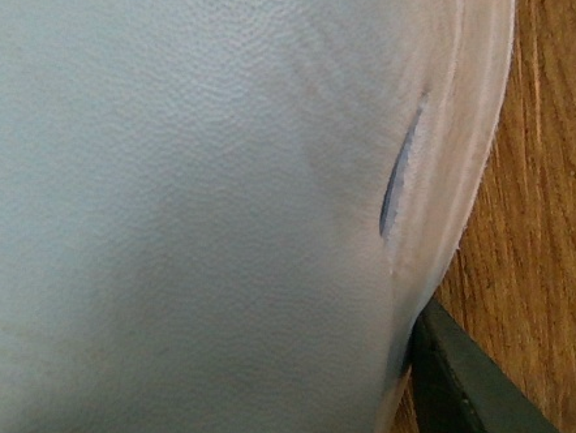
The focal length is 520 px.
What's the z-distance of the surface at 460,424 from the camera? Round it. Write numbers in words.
Seven centimetres.
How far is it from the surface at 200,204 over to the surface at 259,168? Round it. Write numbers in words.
One centimetre.
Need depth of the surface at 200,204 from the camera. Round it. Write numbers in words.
Seven centimetres.
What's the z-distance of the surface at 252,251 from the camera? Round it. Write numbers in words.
Seven centimetres.
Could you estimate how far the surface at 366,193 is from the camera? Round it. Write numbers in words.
Eight centimetres.
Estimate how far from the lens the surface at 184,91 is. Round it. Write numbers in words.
Seven centimetres.
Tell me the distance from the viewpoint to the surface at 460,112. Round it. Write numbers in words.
Eight centimetres.
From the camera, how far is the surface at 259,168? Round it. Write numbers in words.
Seven centimetres.
